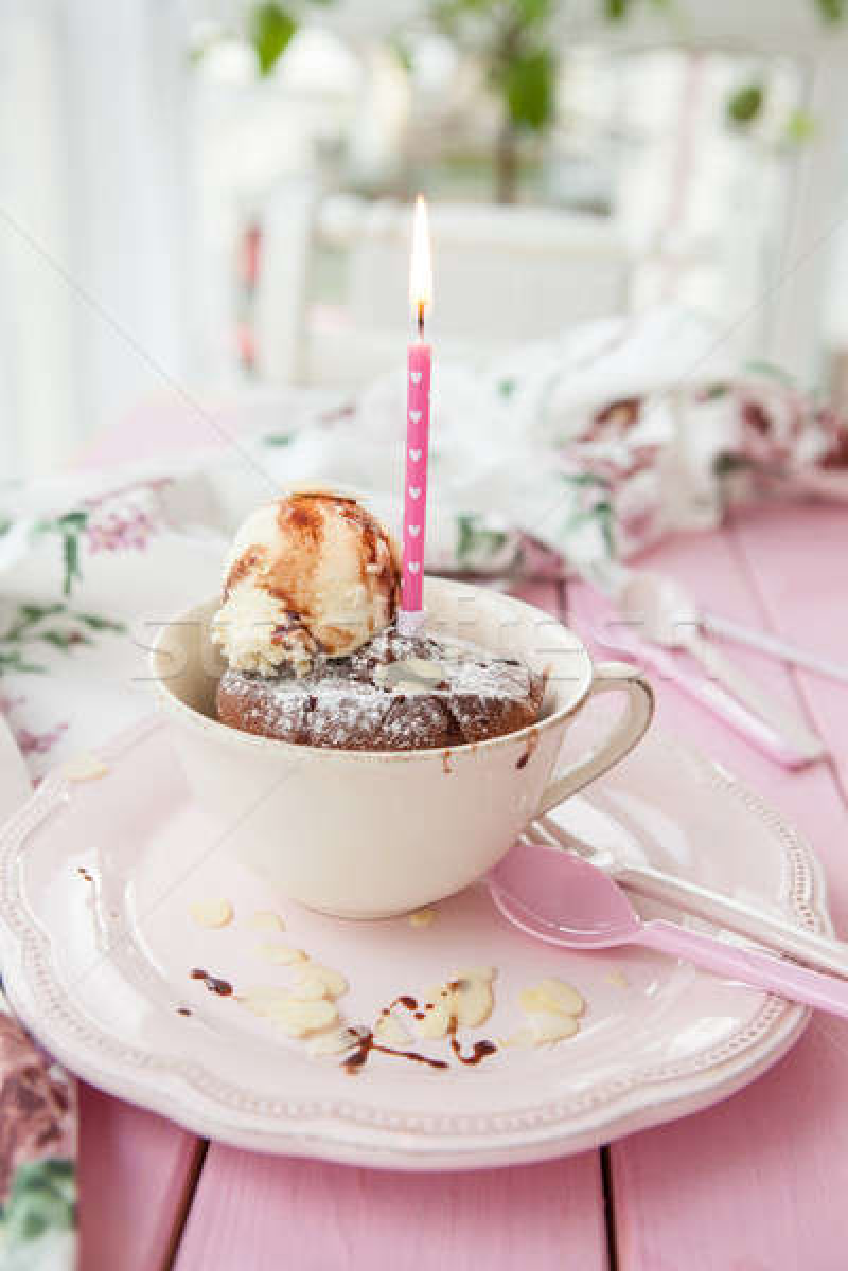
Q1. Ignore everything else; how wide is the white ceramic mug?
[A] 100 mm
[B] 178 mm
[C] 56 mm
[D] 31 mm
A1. [A] 100 mm

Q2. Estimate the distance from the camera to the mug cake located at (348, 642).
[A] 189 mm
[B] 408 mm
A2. [B] 408 mm

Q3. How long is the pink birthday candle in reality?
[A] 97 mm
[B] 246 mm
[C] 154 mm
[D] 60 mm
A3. [A] 97 mm

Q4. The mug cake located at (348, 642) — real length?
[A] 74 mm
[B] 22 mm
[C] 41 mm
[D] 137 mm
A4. [A] 74 mm

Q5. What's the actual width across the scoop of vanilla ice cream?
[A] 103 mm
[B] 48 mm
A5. [B] 48 mm

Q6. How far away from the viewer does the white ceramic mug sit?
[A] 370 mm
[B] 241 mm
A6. [A] 370 mm

